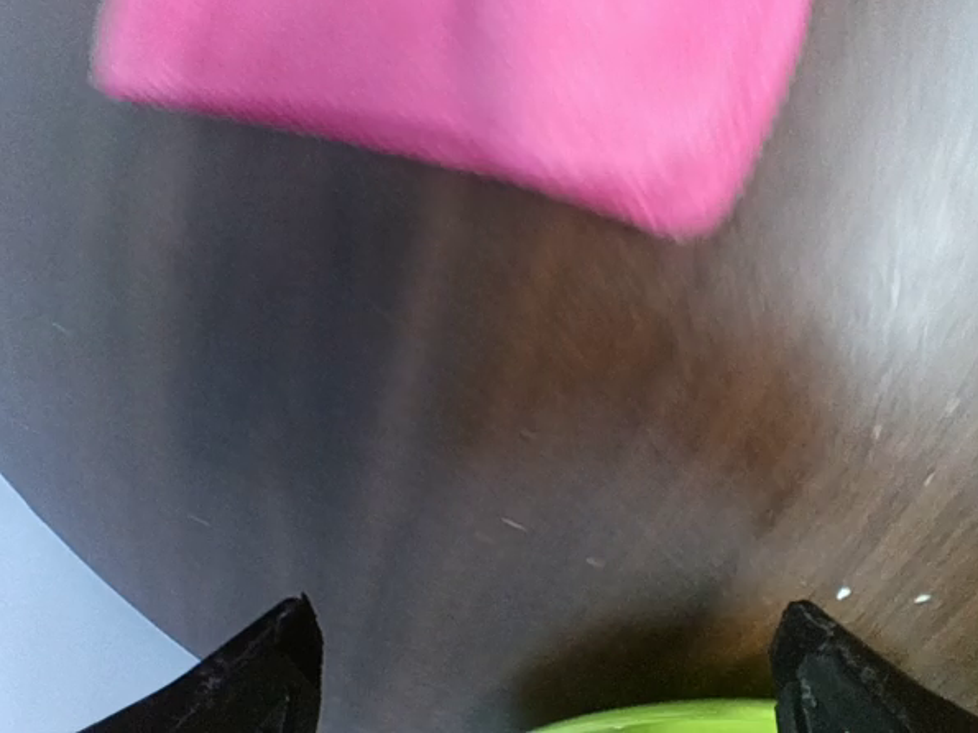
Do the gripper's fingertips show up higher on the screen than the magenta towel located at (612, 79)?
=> no
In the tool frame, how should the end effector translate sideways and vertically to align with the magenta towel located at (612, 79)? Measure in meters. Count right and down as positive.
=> [0.010, -0.093]
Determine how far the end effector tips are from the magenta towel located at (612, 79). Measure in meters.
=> 0.098
